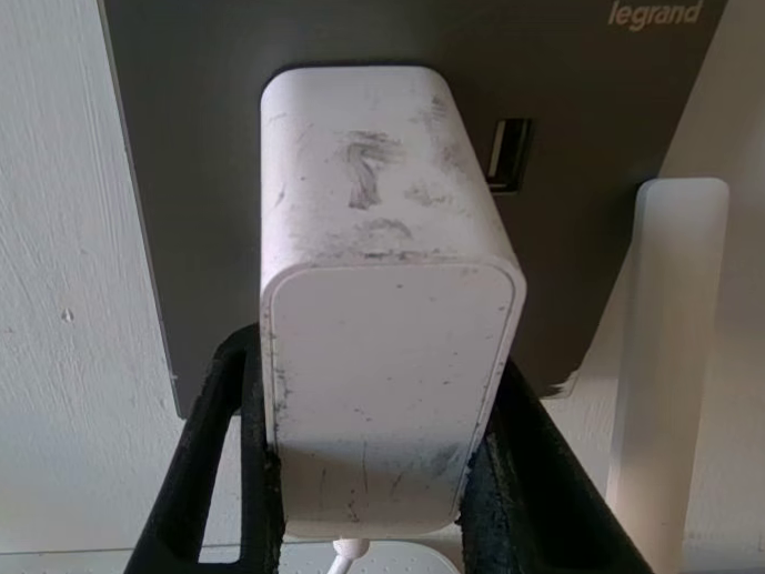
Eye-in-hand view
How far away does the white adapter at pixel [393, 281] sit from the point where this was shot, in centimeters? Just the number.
8.3

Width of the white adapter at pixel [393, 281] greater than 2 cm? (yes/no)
yes

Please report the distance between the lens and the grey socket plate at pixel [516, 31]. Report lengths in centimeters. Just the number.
10.6

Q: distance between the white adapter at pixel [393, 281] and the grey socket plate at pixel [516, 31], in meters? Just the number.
0.051

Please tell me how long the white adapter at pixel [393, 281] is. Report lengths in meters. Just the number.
0.073

